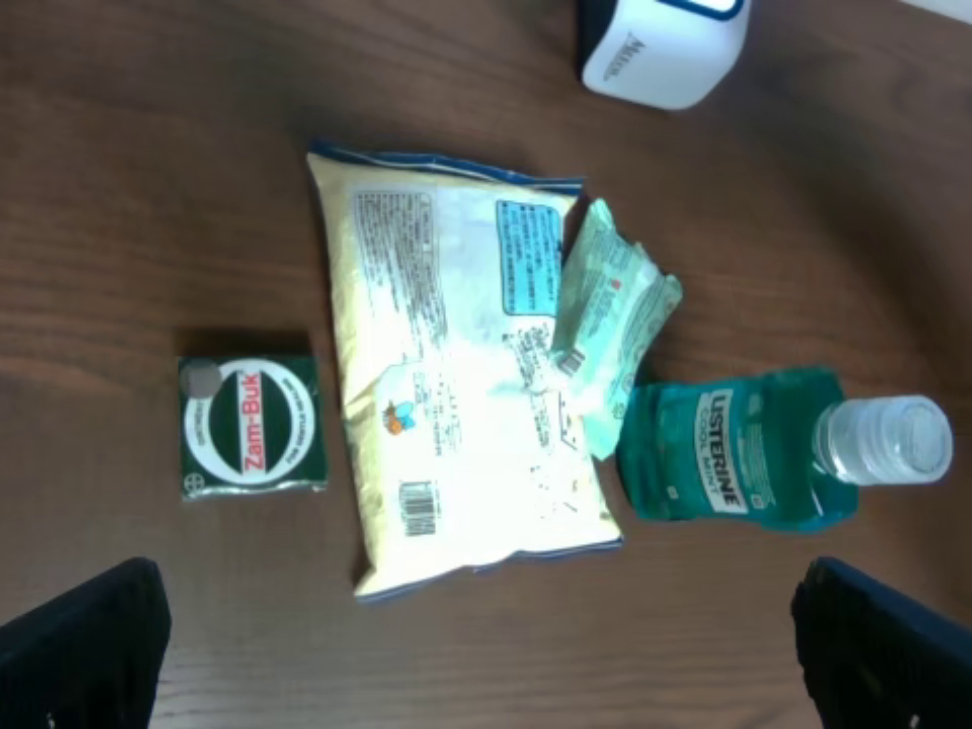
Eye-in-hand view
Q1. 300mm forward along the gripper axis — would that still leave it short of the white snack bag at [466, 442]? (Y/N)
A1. N

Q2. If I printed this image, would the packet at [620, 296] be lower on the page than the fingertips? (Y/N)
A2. N

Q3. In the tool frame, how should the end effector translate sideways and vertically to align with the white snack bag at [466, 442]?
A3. Left by 4mm and down by 95mm

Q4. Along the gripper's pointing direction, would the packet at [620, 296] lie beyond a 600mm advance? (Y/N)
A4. N

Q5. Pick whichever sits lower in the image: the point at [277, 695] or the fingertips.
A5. The point at [277, 695]

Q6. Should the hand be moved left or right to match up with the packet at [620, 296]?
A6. Right

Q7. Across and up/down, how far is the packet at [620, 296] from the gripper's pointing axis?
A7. Right by 79mm and down by 53mm

